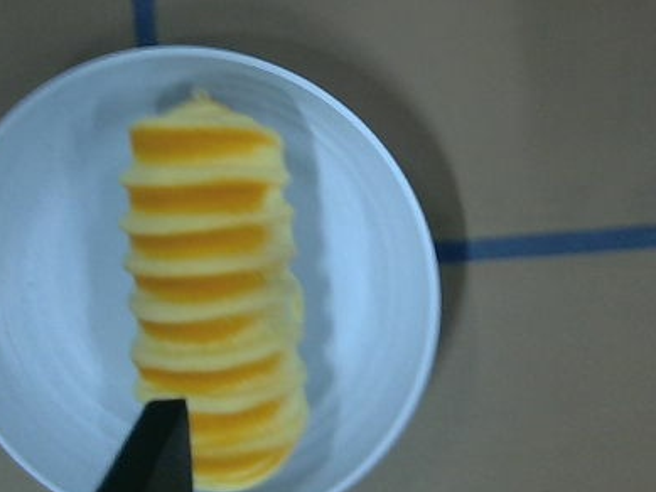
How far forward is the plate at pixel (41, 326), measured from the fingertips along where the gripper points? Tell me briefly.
About 17.2 cm along the axis.
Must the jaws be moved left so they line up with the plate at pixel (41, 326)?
Yep
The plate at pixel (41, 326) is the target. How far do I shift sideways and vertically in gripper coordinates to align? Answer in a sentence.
Move 15.1 cm to the left and 4.5 cm down.
